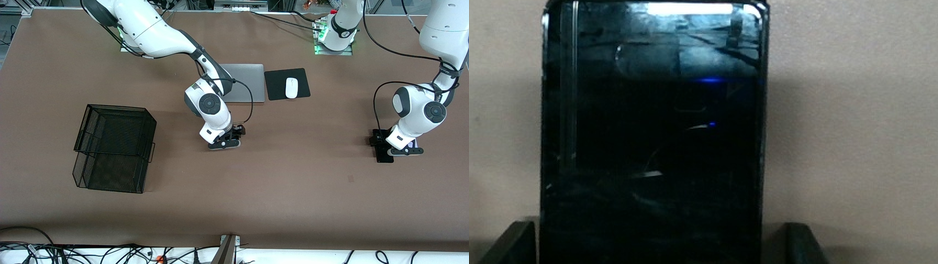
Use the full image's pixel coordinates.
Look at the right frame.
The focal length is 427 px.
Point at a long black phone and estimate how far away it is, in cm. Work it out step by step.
Pixel: (654, 166)
Opposite edges: (540, 162), (764, 165)
Size in the image = √((764 − 540)² + (165 − 162)²) = 224 px
Physical size ≈ 6.7 cm
Depth = focal length × physical size ÷ size in the image = 427 × 6.7 ÷ 224 = 12.8 cm
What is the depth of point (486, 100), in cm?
14.6
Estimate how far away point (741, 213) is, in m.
0.127
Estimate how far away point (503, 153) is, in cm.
14.7
